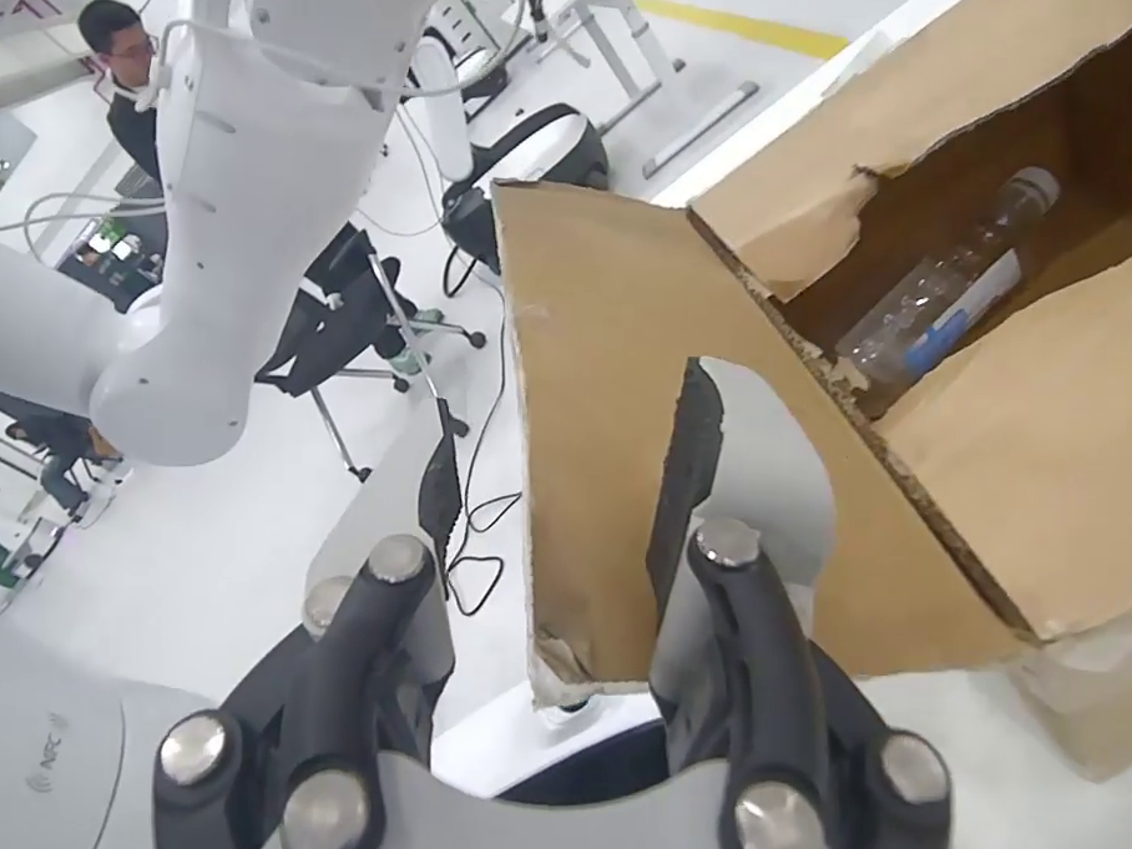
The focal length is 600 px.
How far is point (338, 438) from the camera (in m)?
2.623
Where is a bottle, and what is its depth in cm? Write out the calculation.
Location: (913, 328)
Edge pixels: (939, 258), (988, 308)
Size in the image = √((988 − 939)² + (308 − 258)²) = 70 px
True size ≈ 3.9 cm
Distance from the camera = focal length × true size / size in the image = 600 × 3.9 / 70 = 33.4 cm
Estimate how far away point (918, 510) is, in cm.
17.0
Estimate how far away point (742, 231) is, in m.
0.292
